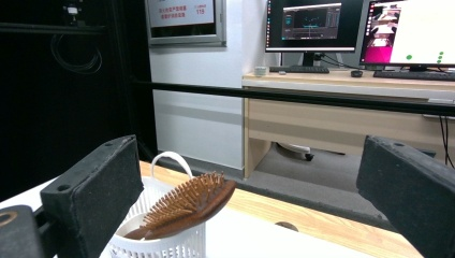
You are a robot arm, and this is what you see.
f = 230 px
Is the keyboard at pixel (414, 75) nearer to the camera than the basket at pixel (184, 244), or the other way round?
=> The basket sits closer.
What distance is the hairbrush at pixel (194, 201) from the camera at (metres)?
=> The camera is 0.248 m from the hairbrush at pixel (194, 201).
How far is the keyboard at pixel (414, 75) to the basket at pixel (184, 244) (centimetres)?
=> Approximately 147.7 cm.
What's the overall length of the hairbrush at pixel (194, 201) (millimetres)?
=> Maybe 143 mm.
